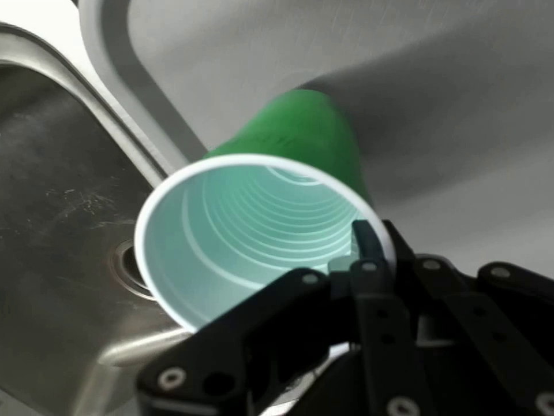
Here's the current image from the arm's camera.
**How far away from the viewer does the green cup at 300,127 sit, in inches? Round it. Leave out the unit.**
7

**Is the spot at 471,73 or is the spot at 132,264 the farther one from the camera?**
spot at 132,264

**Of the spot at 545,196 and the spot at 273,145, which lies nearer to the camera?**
spot at 273,145

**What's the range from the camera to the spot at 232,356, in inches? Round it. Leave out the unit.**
4

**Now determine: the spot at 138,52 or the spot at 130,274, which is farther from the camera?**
spot at 130,274

